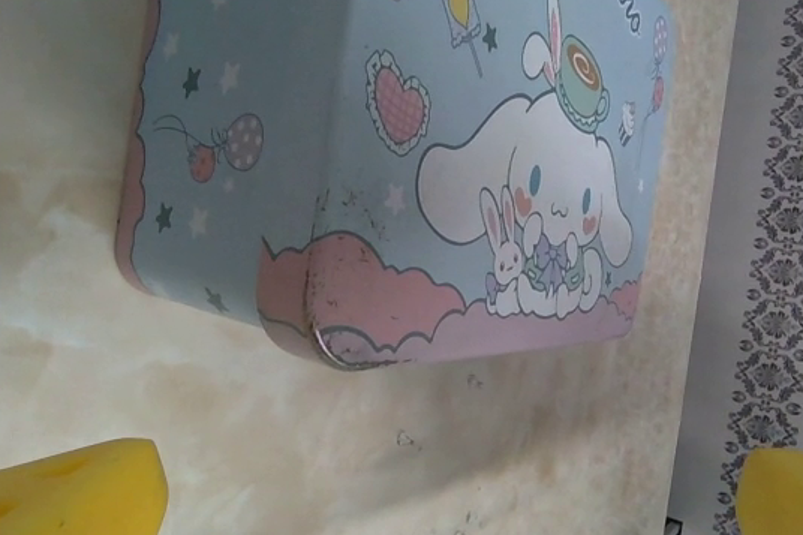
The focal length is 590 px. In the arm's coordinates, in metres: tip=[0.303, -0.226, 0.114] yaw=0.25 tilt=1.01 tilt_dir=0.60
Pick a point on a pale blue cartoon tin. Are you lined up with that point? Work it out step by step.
Pale blue cartoon tin: at (352, 89)
Going straight down, the gripper lands at: (127, 357)
Gap right in the image: about 0.004 m
Gap up in the image: about 0.062 m
Image right, in the arm's axes = (cos(yaw), sin(yaw)) = (cos(0.25), sin(0.25)) = (0.969, 0.247)
Image up, in the arm's axes = (-sin(yaw), cos(yaw)) = (-0.247, 0.969)
Move = gap right * image right + gap up * image up = 0.004 * (0.969, 0.247) + 0.062 * (-0.247, 0.969) = (-0.011, 0.061) m
Goal = tip + move = (0.303, -0.226) + (-0.011, 0.061) = (0.292, -0.165) m
Distance to move = sqrt((-0.011)^2 + 0.061^2) = 0.062 m
Lined up (within 0.02 m)? 0.062 >= 0.02, so no
